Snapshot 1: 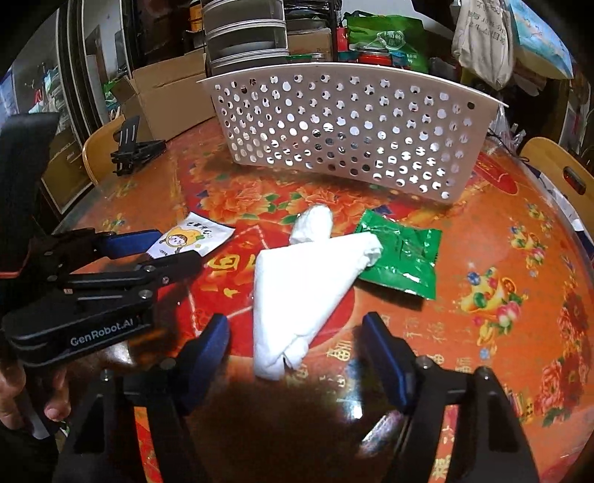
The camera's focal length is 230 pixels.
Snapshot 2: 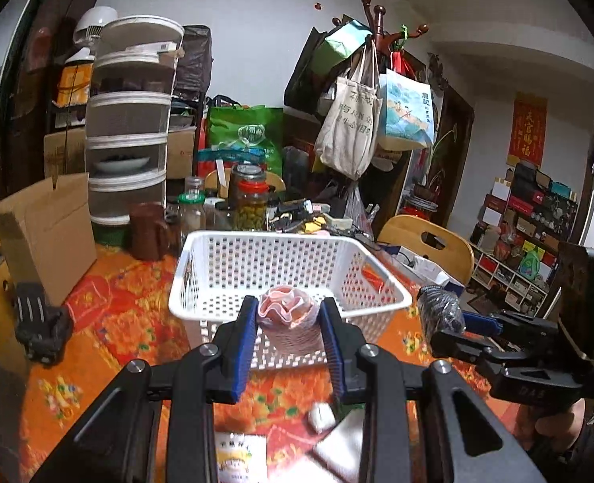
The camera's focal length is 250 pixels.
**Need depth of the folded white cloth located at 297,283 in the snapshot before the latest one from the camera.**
11.7 centimetres

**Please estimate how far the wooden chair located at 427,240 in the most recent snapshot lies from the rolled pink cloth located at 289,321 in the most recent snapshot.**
91.8 centimetres

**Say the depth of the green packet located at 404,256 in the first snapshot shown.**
14.3 centimetres

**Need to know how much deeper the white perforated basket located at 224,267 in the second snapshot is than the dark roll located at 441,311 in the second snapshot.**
25.4 centimetres

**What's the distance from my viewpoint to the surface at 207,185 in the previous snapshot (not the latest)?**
26.0 centimetres

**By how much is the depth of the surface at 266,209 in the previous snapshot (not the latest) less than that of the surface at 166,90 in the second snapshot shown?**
26.6 centimetres

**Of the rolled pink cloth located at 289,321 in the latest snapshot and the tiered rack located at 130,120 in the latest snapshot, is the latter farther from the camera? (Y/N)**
Y

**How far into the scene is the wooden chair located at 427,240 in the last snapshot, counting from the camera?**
86.9 centimetres

